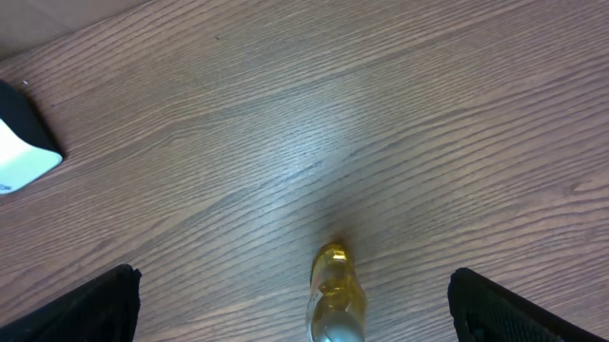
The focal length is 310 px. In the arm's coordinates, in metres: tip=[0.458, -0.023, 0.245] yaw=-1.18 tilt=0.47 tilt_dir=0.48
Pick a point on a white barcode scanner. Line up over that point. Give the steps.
White barcode scanner: pixel (30, 156)
Going straight down, the gripper lands at: (312, 210)
Offset right in the image ~ -0.305 m
Offset up in the image ~ 0.058 m
Image right, in the arm's axes = (cos(yaw), sin(yaw)) = (cos(-1.18), sin(-1.18)) = (0.381, -0.925)
Image up, in the arm's axes = (-sin(yaw), cos(yaw)) = (0.925, 0.381)
Move = offset right * image right + offset up * image up = -0.305 * (0.381, -0.925) + 0.058 * (0.925, 0.381) = (-0.063, 0.304) m
New position = tip + move = (0.458, -0.023) + (-0.063, 0.304) = (0.395, 0.281) m
Length of the move = sqrt((-0.063)**2 + 0.304**2) = 0.310 m
Lined up before the move (within 0.02 m)? 0.310 >= 0.02, so no
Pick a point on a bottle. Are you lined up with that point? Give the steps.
Bottle: pixel (337, 300)
Going straight down, the gripper lands at: (312, 210)
Offset right in the image ~ 0.018 m
Offset up in the image ~ -0.046 m
Image right, in the arm's axes = (cos(yaw), sin(yaw)) = (cos(-1.18), sin(-1.18)) = (0.381, -0.925)
Image up, in the arm's axes = (-sin(yaw), cos(yaw)) = (0.925, 0.381)
Move = offset right * image right + offset up * image up = 0.018 * (0.381, -0.925) + (-0.046) * (0.925, 0.381) = (-0.036, -0.034) m
New position = tip + move = (0.458, -0.023) + (-0.036, -0.034) = (0.422, -0.057) m
Length of the move = sqrt((-0.036)**2 + (-0.034)**2) = 0.050 m
Lined up (within 0.02 m)? 0.050 >= 0.02, so no
